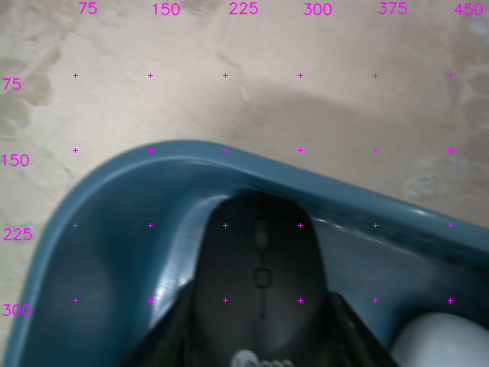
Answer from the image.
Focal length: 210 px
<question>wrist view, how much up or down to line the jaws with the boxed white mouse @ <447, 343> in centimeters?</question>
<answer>Down: 2.0 centimetres.</answer>
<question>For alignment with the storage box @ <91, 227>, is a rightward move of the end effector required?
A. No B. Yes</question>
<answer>A</answer>
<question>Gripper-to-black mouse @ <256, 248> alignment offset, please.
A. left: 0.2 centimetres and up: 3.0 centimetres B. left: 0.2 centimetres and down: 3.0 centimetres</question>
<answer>A</answer>
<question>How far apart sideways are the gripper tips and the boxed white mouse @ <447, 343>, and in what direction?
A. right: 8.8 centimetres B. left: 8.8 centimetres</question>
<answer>A</answer>
